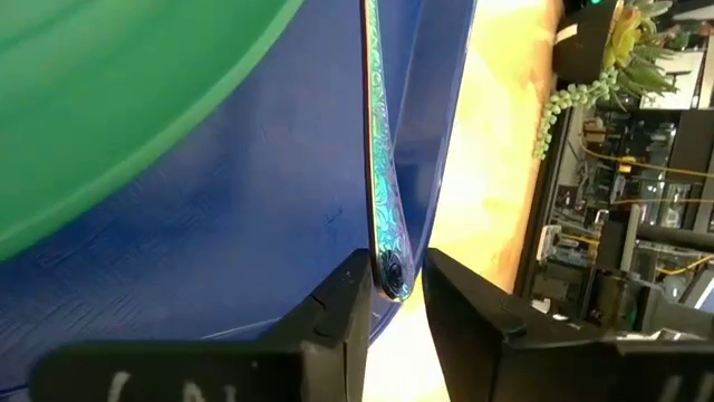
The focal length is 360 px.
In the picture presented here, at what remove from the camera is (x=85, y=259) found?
7.5 cm

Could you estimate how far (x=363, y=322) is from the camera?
0.274ft

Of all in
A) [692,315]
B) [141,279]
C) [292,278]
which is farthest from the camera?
[692,315]

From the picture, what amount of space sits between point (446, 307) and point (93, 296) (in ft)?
0.254

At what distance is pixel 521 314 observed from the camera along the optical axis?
65 millimetres

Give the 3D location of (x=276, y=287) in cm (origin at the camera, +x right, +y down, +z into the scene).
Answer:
(-2.7, 2.7, 11.7)

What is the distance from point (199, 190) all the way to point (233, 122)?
20mm

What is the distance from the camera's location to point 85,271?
0.075 metres

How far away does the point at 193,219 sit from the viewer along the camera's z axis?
91mm

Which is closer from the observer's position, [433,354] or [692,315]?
[433,354]

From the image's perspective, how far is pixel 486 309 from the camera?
66mm

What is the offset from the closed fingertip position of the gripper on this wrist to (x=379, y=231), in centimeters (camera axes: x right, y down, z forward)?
(-0.5, -1.2, -1.8)

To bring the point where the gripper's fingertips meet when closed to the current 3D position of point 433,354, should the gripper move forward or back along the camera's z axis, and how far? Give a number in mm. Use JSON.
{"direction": "forward", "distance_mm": 121}

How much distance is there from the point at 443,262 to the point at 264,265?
54 millimetres

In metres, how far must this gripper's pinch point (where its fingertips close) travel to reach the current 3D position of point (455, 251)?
0.123

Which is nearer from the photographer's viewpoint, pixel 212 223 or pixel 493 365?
pixel 493 365

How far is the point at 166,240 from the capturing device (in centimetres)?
8.7

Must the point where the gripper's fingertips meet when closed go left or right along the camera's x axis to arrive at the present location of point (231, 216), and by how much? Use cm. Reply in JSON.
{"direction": "left", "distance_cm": 4.5}

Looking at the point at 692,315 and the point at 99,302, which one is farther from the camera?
the point at 692,315

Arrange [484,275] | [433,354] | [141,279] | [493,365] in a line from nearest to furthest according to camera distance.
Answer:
[493,365] → [141,279] → [433,354] → [484,275]

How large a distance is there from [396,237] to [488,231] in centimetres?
18.3

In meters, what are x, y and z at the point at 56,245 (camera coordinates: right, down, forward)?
(-0.060, 0.008, 0.070)

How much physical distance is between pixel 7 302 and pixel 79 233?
1.6 cm

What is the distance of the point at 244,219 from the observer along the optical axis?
10.2 centimetres

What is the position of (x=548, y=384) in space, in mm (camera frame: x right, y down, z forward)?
(24, 23, 45)

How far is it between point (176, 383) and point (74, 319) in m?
0.058

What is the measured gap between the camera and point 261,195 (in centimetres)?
10.5
